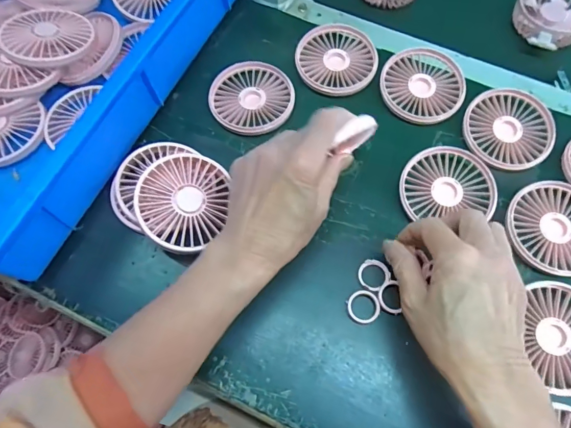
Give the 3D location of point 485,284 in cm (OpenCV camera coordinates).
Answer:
(13.0, 4.6, 25.6)

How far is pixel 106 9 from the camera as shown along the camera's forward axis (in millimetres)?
468

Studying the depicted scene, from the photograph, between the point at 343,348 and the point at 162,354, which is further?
the point at 343,348

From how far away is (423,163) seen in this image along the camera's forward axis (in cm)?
38.8

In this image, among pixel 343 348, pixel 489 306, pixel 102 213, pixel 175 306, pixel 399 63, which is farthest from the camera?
pixel 399 63

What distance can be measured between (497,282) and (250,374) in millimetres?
203

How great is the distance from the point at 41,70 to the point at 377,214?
358mm

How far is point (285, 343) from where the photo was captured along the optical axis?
339 millimetres

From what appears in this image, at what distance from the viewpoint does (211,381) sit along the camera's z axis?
0.329 m

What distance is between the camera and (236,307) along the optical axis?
28.6 centimetres

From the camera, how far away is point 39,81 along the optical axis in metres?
0.398

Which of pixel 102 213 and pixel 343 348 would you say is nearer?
pixel 343 348

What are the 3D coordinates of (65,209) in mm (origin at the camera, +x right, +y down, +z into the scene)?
(-185, -4, 344)

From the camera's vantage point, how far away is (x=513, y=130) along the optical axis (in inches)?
15.74

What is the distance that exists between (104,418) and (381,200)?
0.284 meters

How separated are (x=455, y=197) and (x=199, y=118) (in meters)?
0.273

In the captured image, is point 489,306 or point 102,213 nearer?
point 489,306

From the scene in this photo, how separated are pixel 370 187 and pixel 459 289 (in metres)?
0.159

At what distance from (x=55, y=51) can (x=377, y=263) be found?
14.80 inches

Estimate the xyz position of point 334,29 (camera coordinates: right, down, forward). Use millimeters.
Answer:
(56, -209, 452)

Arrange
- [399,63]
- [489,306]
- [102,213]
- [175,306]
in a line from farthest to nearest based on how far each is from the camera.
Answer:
[399,63] → [102,213] → [175,306] → [489,306]

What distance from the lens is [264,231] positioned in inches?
11.16

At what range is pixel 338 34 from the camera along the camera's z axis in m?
0.450
